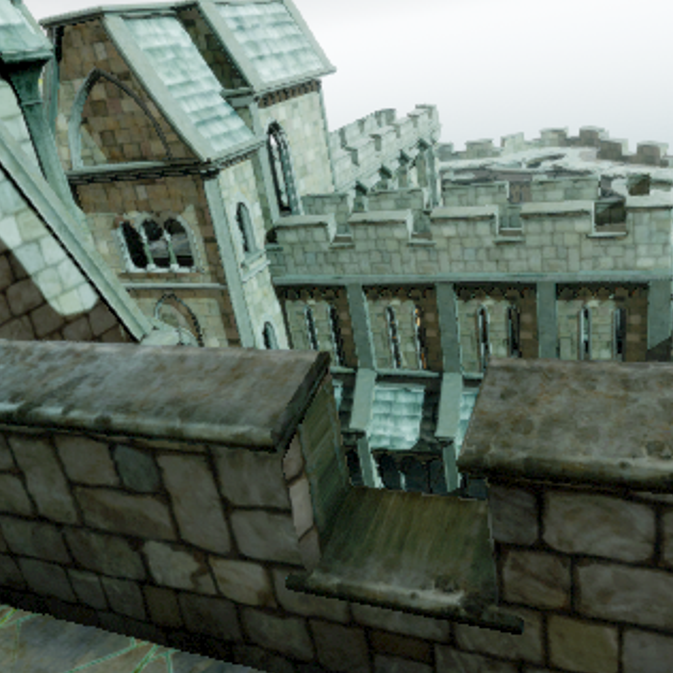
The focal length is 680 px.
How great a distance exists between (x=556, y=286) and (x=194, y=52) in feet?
45.7

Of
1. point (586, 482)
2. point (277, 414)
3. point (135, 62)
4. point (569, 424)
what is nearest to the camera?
point (586, 482)

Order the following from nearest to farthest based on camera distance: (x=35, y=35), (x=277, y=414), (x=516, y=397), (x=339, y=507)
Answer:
(x=516, y=397)
(x=277, y=414)
(x=339, y=507)
(x=35, y=35)

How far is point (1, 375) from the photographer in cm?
404

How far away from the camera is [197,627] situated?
392cm

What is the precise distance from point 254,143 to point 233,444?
20.7m

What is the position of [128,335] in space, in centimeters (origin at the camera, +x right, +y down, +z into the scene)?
(-260, -1, 859)

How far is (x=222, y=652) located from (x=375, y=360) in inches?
823

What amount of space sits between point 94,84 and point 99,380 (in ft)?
65.8

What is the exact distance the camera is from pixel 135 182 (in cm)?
2236

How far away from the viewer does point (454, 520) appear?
344cm

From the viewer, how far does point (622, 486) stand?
96.1 inches

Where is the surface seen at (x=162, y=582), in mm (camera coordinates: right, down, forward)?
(-980, 1396, 3868)

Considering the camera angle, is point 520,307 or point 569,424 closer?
point 569,424

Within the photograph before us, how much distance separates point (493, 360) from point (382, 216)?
19542 mm

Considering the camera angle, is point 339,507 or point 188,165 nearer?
point 339,507

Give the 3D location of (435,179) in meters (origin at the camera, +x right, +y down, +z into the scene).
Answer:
(6.28, -9.85, 42.89)

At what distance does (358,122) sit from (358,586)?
40.5 m

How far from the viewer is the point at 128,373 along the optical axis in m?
3.73

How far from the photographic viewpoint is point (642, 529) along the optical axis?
8.26 feet

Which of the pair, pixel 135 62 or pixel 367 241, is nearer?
pixel 135 62

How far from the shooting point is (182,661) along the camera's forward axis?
13.2 feet

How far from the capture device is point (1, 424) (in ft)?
12.5
